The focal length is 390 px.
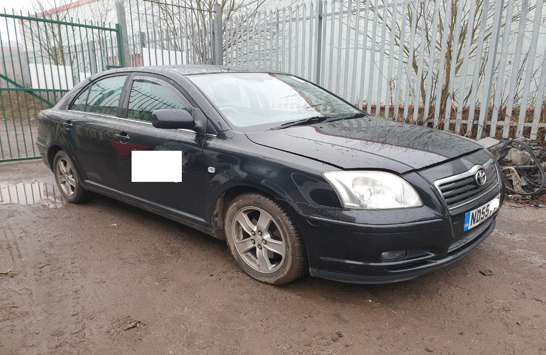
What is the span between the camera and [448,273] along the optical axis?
2.85 metres

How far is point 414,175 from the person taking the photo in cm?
228

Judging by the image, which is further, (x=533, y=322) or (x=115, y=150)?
(x=115, y=150)

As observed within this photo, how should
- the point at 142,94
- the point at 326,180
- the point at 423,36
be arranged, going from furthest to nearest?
the point at 423,36
the point at 142,94
the point at 326,180

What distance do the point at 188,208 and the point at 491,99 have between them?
17.5 ft

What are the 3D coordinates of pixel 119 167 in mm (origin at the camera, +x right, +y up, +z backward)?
(-1427, 94, -3623)

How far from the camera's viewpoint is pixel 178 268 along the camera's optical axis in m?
3.02

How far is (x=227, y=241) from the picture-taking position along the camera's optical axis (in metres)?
2.97

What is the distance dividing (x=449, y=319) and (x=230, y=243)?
1.54m

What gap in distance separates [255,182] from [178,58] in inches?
291

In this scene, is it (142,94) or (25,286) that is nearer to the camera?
(25,286)

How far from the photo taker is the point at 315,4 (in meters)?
6.86

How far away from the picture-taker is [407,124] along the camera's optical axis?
337cm

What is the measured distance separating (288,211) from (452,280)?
1.31m

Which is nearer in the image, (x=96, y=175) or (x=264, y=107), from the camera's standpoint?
(x=264, y=107)

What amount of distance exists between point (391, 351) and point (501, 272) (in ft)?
4.40

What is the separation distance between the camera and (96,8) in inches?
587

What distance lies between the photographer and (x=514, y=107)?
558cm

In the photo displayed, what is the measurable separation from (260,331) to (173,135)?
167 cm

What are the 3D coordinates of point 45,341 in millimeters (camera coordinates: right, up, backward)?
(-1286, -926, -2201)

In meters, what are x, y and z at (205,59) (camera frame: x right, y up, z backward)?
(-1.63, 2.84, -9.37)

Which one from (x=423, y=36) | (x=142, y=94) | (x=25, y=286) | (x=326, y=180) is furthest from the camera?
(x=423, y=36)

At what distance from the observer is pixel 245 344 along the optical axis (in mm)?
2150
